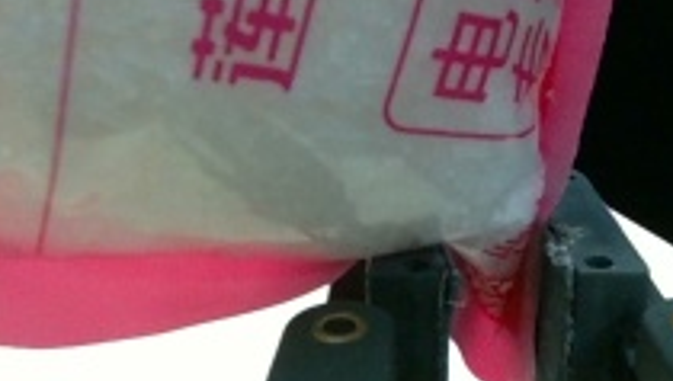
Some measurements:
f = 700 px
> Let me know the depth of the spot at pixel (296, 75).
Approximately 7 cm.
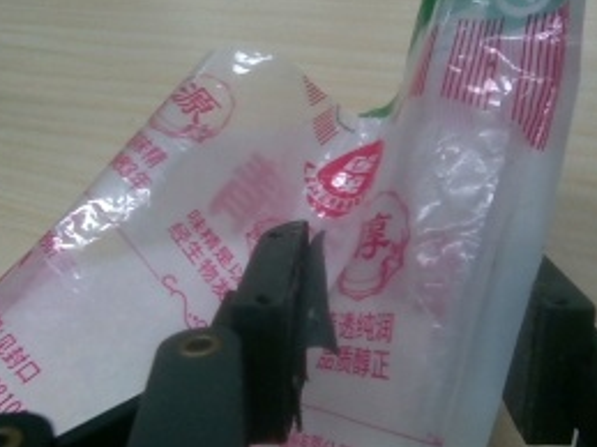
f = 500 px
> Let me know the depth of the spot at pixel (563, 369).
Approximately 7 cm.
